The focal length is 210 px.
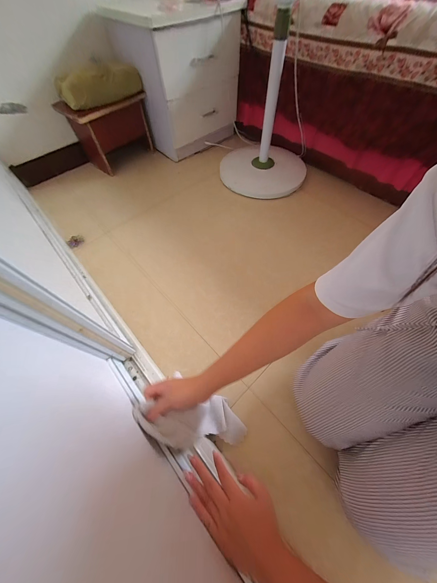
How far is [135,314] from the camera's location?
671 millimetres

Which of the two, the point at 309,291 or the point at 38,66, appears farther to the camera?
the point at 38,66

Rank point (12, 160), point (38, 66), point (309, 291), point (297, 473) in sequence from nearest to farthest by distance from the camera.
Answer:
point (309, 291)
point (297, 473)
point (38, 66)
point (12, 160)

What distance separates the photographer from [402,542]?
1.049 ft

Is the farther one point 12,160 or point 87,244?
point 12,160

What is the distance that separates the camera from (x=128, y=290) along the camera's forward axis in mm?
707

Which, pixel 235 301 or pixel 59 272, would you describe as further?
pixel 59 272

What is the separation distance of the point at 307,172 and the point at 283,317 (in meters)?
0.931

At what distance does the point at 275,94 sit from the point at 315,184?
15.08 inches

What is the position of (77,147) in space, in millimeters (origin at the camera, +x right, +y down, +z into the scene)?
(-763, -777, 1108)

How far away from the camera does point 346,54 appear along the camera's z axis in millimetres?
701

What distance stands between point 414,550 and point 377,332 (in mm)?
325

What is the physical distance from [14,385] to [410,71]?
126.6 cm

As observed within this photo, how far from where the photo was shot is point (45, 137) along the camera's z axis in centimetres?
102.2

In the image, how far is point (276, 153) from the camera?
3.358 ft

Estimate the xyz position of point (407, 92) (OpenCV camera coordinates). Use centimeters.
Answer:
(59.5, -62.6, 64.7)

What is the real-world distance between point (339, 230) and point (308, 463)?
0.799 meters

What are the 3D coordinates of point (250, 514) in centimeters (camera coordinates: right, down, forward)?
(4.8, 33.2, 30.6)

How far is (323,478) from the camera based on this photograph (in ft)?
1.592

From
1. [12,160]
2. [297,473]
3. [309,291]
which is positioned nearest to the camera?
[309,291]

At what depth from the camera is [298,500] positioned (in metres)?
0.459

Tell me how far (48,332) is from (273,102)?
1068mm

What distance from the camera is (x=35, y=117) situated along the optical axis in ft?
3.100
